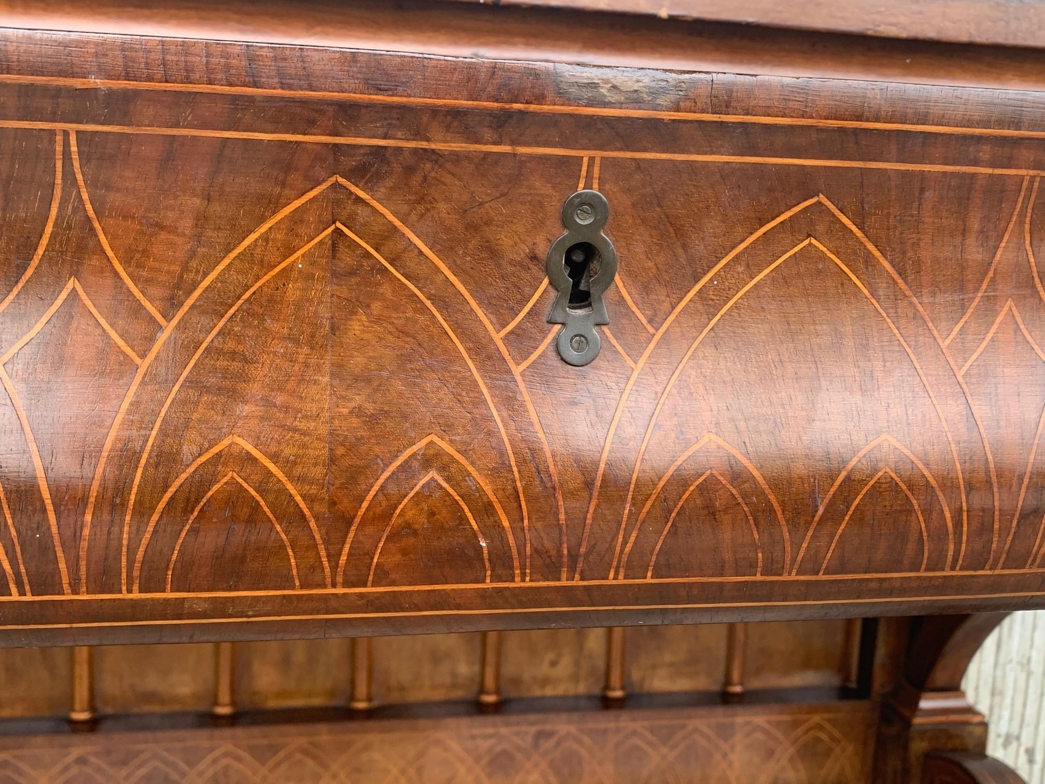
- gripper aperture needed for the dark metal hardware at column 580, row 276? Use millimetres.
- 20mm.
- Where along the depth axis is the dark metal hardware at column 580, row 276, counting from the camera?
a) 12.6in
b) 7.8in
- a) 12.6in
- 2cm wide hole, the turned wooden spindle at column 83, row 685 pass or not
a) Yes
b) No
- a) Yes
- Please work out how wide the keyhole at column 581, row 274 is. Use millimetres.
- 9mm.
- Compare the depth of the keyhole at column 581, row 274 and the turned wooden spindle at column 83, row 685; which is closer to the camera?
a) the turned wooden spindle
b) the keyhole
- b) the keyhole
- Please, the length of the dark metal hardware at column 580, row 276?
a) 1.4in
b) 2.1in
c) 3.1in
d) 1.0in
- b) 2.1in
